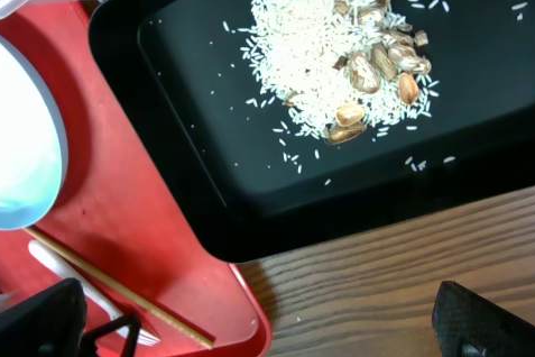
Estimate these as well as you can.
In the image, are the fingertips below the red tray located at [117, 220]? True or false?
true
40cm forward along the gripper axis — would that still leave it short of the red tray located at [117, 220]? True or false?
false
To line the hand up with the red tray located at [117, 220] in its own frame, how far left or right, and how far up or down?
12.5cm to the left; 10.5cm down
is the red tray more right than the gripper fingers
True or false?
false
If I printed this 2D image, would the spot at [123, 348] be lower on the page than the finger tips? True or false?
true
